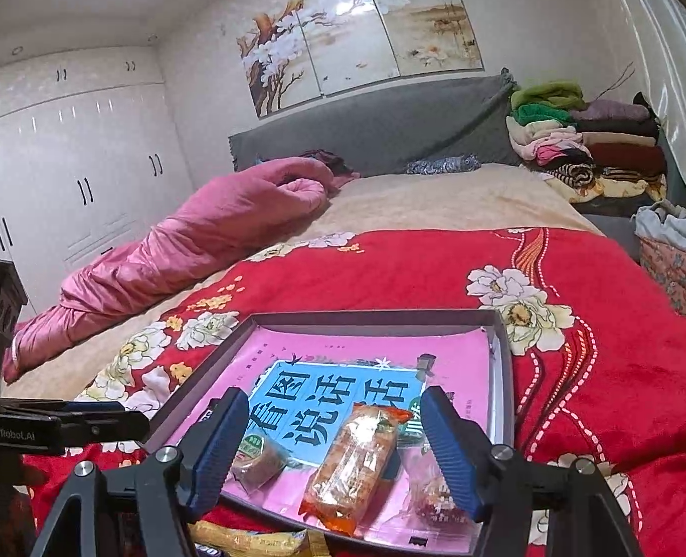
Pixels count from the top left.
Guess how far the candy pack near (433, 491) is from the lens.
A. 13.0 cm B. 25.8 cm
A.
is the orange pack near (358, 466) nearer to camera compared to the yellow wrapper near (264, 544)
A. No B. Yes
A.
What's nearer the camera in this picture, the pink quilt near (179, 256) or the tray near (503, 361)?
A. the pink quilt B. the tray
B.
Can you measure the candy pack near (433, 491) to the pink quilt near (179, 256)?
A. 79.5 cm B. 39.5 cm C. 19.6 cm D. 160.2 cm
A.
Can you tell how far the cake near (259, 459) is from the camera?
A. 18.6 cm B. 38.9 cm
A.
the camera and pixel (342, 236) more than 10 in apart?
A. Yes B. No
A.
